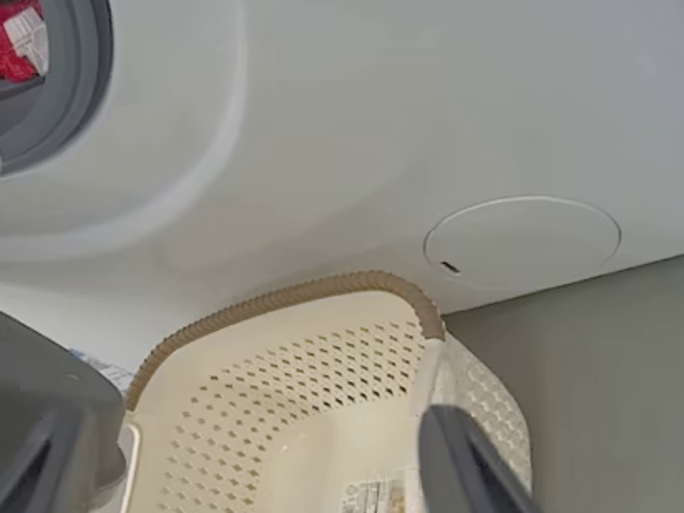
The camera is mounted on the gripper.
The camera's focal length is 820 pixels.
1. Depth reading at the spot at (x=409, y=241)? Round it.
approximately 20 inches
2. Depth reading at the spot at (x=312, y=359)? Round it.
approximately 23 inches
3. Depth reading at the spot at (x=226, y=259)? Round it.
approximately 21 inches
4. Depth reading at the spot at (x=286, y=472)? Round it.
approximately 26 inches
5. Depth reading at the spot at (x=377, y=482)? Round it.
approximately 23 inches
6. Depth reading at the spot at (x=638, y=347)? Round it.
approximately 21 inches
